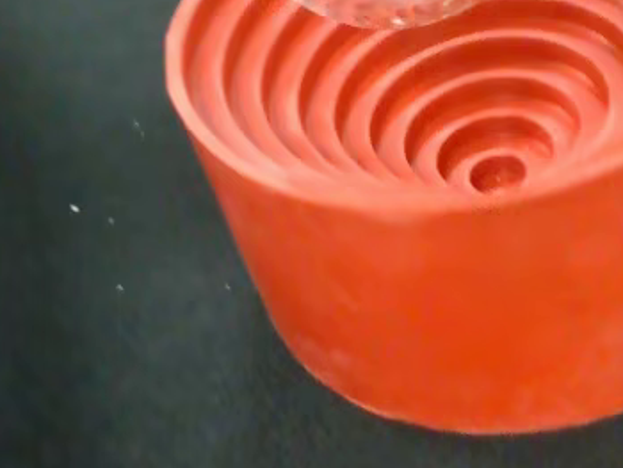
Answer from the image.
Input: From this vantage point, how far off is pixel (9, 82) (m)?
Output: About 0.269 meters.
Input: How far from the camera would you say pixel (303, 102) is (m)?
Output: About 0.180 meters.
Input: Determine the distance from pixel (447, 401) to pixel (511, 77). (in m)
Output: About 0.062 meters.
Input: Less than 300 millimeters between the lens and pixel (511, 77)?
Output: Yes.
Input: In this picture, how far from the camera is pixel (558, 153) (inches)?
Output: About 7.4 inches.
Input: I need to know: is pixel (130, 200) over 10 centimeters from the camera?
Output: Yes.
